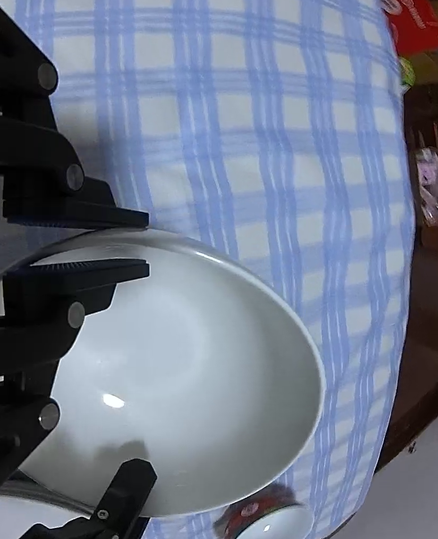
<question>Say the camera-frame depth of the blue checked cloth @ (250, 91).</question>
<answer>8.7 inches.</answer>
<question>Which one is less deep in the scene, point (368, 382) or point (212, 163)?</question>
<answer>Point (212, 163).</answer>
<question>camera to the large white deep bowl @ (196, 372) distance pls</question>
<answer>6.3 inches.</answer>
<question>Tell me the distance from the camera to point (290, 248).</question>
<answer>10.3 inches.</answer>
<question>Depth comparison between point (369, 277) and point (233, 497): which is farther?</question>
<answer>Point (369, 277).</answer>
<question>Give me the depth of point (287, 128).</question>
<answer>9.5 inches.</answer>
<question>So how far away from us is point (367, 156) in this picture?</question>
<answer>11.0 inches.</answer>
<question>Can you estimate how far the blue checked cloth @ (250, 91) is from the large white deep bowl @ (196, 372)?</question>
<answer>7.9 inches.</answer>
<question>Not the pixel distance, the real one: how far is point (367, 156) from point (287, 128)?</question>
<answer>3.8 inches.</answer>
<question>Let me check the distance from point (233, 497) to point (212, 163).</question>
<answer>8.1 inches.</answer>
